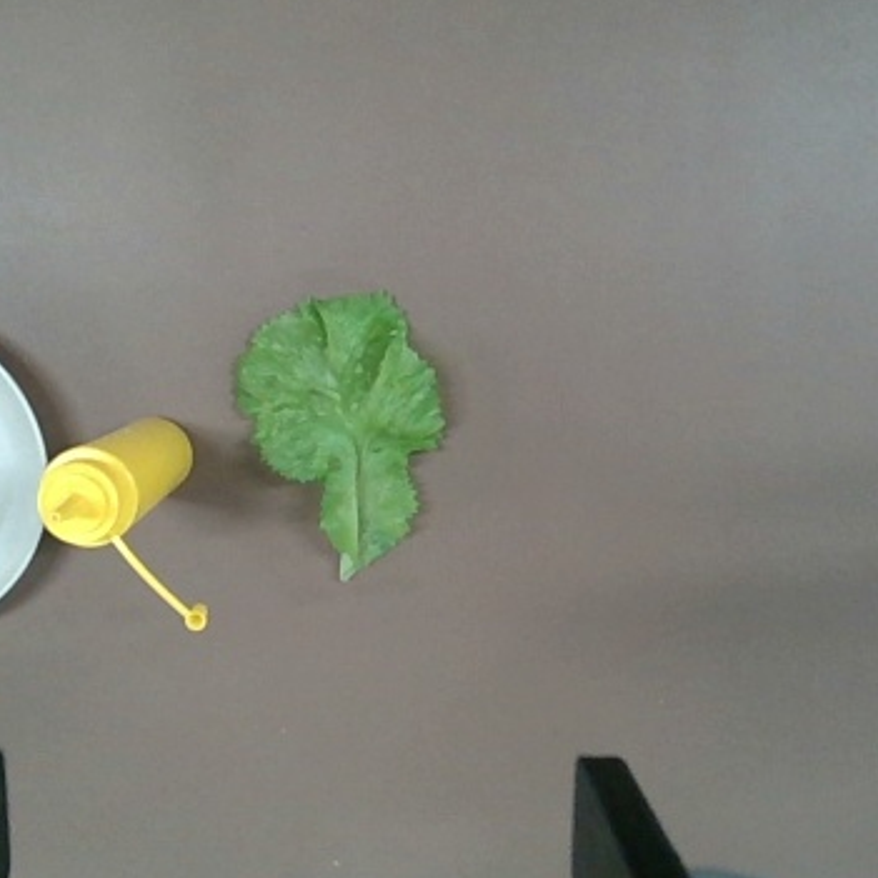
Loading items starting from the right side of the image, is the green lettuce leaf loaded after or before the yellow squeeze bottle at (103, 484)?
Before
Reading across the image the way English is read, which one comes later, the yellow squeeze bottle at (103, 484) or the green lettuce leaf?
The green lettuce leaf
